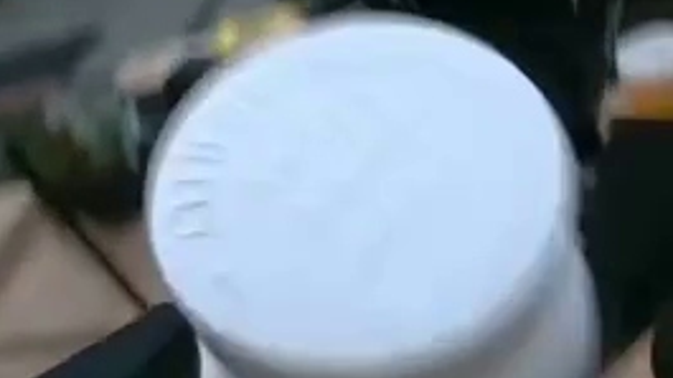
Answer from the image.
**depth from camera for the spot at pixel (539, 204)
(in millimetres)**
about 91mm

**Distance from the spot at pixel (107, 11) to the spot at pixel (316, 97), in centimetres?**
about 357.7cm

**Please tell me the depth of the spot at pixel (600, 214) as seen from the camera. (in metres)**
about 0.179m

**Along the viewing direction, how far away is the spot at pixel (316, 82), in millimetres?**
about 104mm

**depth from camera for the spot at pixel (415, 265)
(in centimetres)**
about 9.0cm

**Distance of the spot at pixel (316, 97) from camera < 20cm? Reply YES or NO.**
YES

